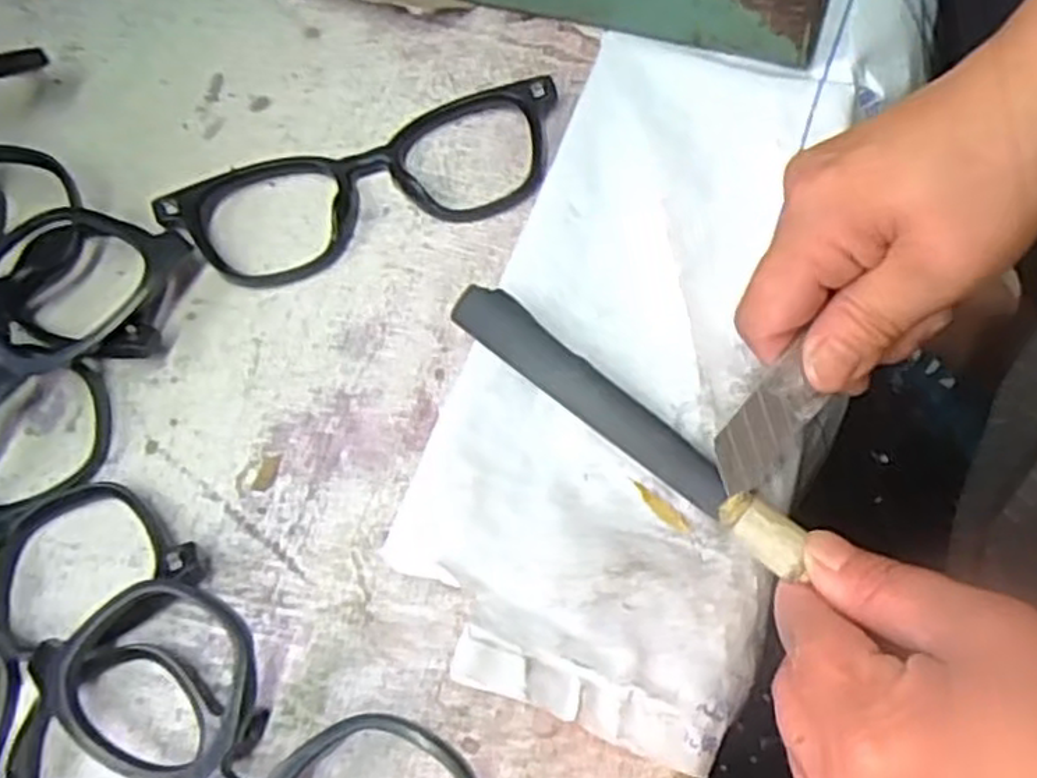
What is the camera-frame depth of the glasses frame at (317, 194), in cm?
31.9
